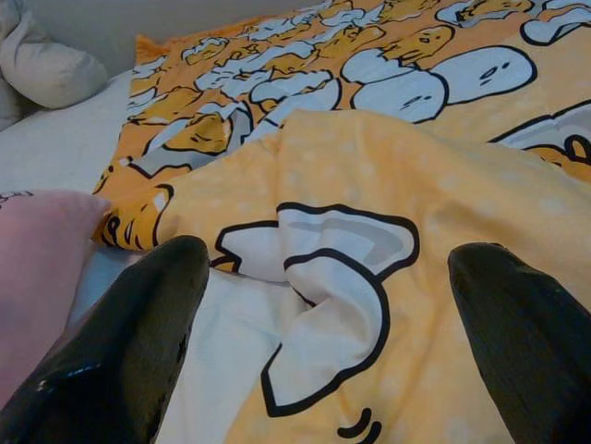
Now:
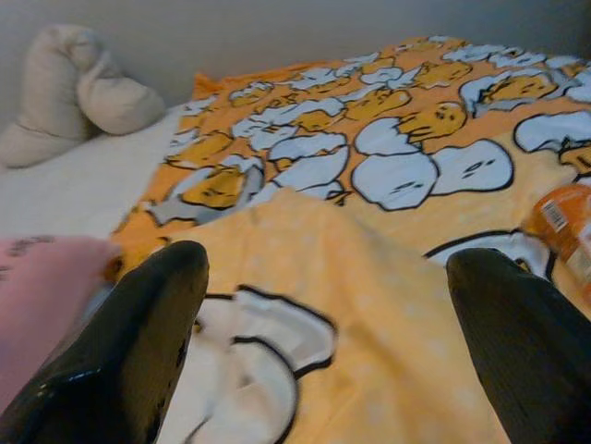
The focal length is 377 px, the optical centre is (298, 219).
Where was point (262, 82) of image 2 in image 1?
[215, 38]
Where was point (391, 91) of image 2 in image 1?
[359, 28]
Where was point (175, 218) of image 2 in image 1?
[166, 166]
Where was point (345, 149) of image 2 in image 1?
[334, 82]
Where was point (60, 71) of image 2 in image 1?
out of view
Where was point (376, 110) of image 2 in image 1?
[352, 46]
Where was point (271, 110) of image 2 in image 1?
[234, 61]
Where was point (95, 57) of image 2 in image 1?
[15, 18]
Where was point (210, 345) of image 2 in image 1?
[252, 280]
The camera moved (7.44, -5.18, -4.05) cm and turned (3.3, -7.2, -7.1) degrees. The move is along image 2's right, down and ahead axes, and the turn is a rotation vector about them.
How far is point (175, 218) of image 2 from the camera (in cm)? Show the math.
In image 1: (166, 166)
Lens distortion: small
Corrected for the turn = (166, 166) rotated by (-3.3, 7.2, 7.1) degrees = (224, 177)
Parallax in x = 224 - 175 = 49 px
Pixels from centre = 224 - 298 = -74 px
Depth = (focal length · move right - pixels from centre · move ahead) / parallax = (377 · 7.44 - (-74) · (-4.05)) / 49 = (2804.88 - 299.7) / 49 = 2505.18 / 49 = 51.1 cm
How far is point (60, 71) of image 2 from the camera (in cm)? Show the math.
In image 1: out of view, so can't triangulate
Depth ≈ 109.7 cm
